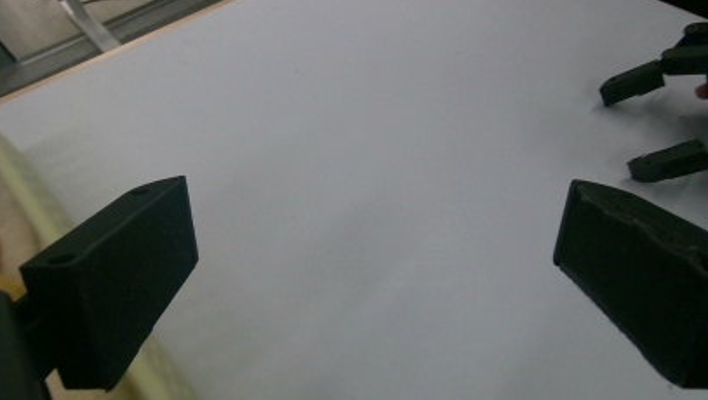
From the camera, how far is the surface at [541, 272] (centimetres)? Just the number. 23.4
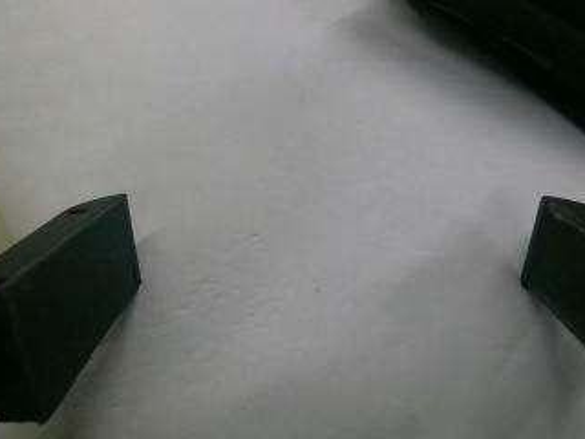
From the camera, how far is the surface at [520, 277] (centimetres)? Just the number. 9.7
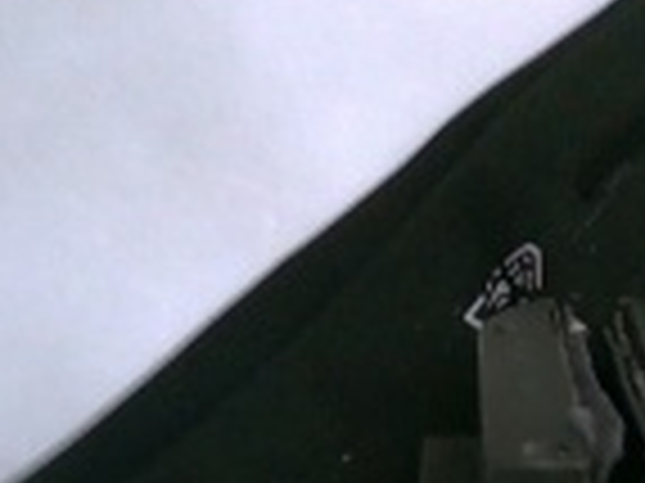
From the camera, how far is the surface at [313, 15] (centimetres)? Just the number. 17.2
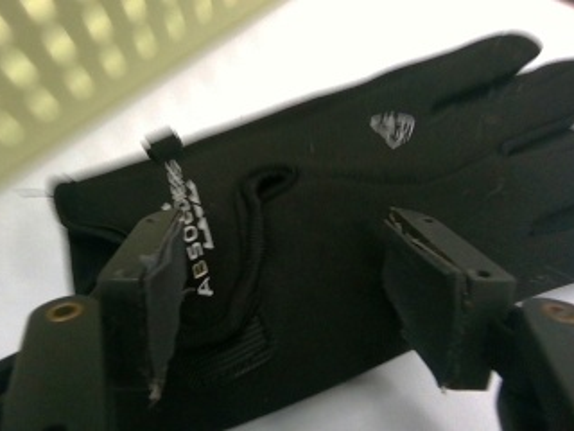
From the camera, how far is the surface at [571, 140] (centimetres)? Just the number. 12.8
